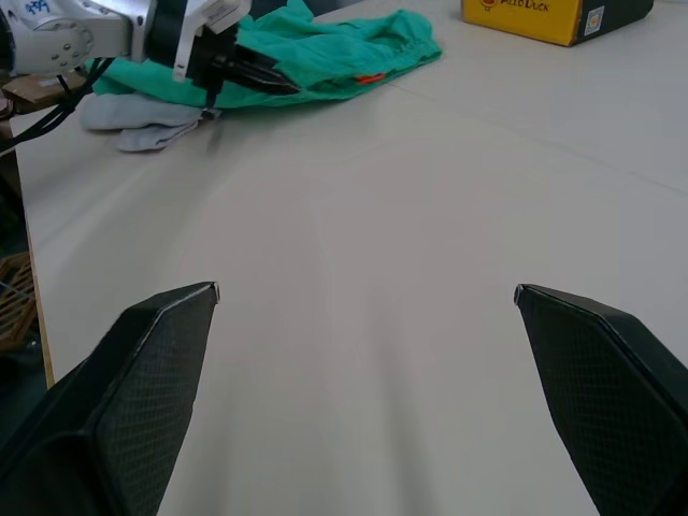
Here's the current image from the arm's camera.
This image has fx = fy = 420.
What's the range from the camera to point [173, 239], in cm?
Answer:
33.0
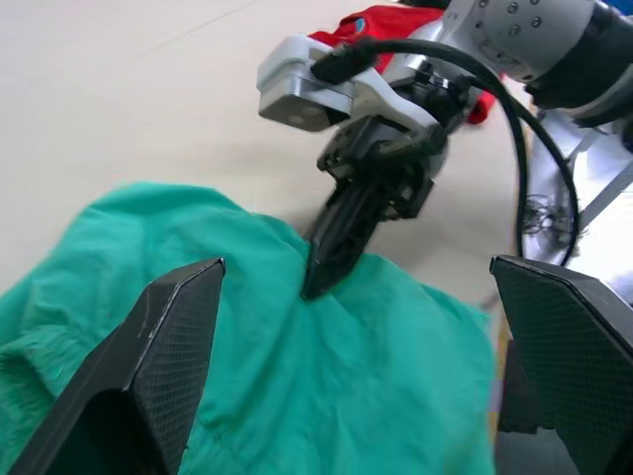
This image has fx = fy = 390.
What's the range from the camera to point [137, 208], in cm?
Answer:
21.1
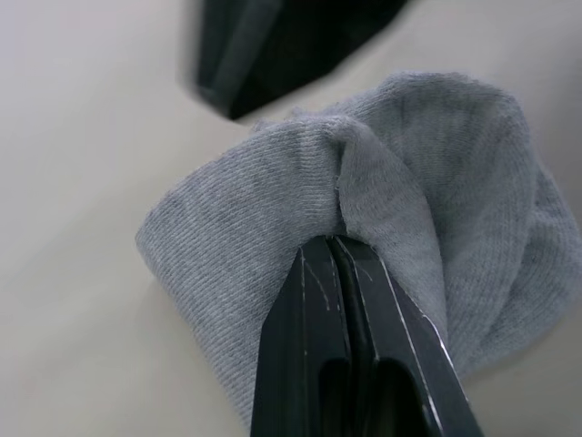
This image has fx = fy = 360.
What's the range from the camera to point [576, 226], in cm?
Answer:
8.5
